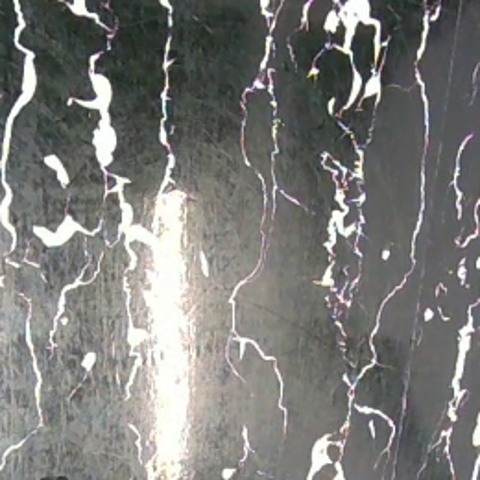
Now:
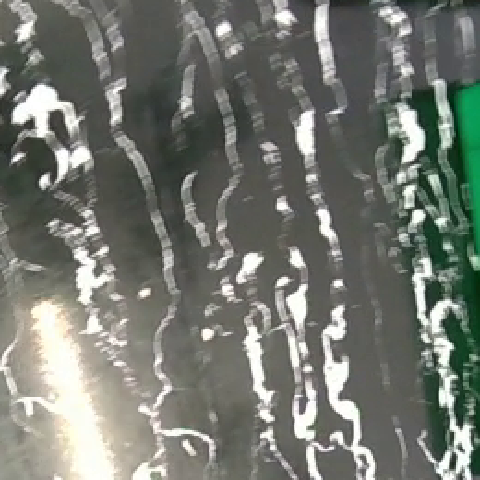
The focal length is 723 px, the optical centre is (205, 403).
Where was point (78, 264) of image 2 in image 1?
[335, 207]
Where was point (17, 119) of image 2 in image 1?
[329, 25]
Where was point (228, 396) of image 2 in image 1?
[425, 384]
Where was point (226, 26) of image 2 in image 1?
out of view
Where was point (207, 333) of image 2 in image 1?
[428, 313]
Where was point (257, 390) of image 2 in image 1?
[454, 385]
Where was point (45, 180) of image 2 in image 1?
[331, 104]
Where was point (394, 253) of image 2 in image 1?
out of view
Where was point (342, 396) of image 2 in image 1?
out of view
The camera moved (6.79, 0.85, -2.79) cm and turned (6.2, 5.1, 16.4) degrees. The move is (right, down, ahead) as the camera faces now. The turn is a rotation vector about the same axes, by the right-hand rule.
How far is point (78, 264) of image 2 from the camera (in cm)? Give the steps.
In image 1: (335, 207)
Lens distortion: small
With the camera's turn undone = (335, 207) rotated by (-6.2, -5.1, -16.4) degrees = (220, 271)
Parallax in x = 220 - 78 = 142 px
Pixels from centre = 220 - 205 = 15 px
Depth = (focal length · move right - pixels from centre · move ahead) / parallax = (723 · 6.79 - 15 · (-2.79)) / 142 = (4909.17 - (-41.85)) / 142 = 4951.02 / 142 = 34.9 cm
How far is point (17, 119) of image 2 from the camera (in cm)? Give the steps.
In image 1: (329, 25)
Lens distortion: small
With the camera's turn undone = (329, 25) rotated by (-6.2, -5.1, -16.4) degrees = (165, 111)
Parallax in x = 165 - 17 = 148 px
Pixels from centre = 165 - 205 = -40 px
Depth = (focal length · move right - pixels from centre · move ahead) / parallax = (723 · 6.79 - (-40) · (-2.79)) / 148 = (4909.17 - 111.6) / 148 = 4797.57 / 148 = 32.4 cm
